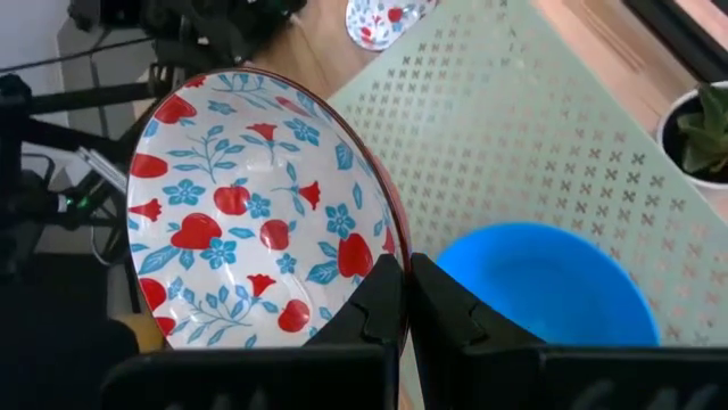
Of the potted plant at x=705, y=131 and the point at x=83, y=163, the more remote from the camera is the point at x=83, y=163.
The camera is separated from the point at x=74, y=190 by 32.5 inches.
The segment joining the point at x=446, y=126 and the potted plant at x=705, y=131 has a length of 6.8 inches.
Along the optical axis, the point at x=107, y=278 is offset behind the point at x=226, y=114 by 83.0 inches.
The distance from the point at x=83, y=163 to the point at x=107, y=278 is 79.6 inches.
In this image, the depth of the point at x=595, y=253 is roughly 7.2 inches.
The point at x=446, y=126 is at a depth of 11.0 inches.
